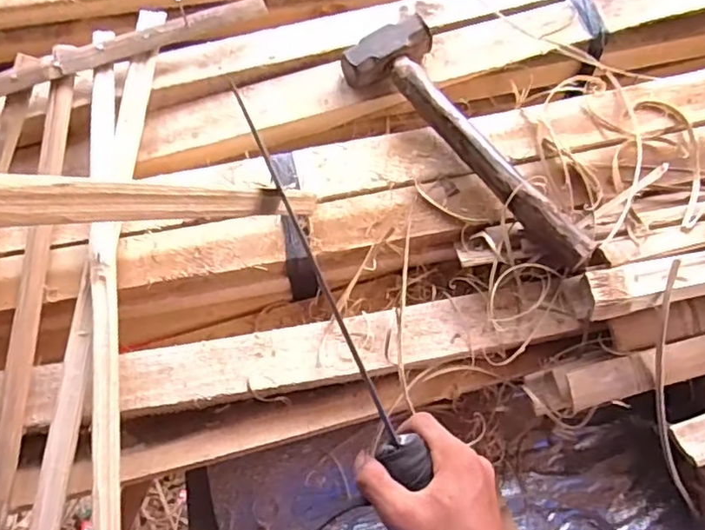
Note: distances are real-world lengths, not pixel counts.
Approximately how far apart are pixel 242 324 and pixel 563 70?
399 mm

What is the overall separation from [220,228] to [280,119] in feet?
0.377

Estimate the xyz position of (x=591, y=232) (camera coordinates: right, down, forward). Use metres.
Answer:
(0.196, -0.026, 0.490)

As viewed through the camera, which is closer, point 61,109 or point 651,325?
point 651,325

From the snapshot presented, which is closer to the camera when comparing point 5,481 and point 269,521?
point 5,481

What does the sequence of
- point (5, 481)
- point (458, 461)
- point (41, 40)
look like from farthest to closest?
point (41, 40)
point (5, 481)
point (458, 461)

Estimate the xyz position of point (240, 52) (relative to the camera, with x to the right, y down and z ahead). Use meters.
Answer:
(-0.103, -0.196, 0.571)

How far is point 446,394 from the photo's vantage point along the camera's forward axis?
510 mm

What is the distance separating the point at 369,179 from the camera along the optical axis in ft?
1.732

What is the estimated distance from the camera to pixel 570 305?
0.475 meters

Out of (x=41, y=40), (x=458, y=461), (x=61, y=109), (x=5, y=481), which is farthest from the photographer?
(x=41, y=40)

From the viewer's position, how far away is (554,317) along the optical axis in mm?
508

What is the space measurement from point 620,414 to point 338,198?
334mm

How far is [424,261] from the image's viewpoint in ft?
1.734

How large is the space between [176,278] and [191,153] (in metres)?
0.119

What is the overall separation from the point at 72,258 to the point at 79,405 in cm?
12.4

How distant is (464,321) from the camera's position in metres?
0.503

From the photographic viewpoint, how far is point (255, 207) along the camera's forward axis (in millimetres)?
410

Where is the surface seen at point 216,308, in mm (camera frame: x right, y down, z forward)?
(-123, 39, 544)

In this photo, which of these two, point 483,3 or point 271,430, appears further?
point 483,3

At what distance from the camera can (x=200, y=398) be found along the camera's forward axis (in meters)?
0.485

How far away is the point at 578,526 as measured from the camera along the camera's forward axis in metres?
0.516

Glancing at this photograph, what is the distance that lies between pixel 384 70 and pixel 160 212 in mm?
303
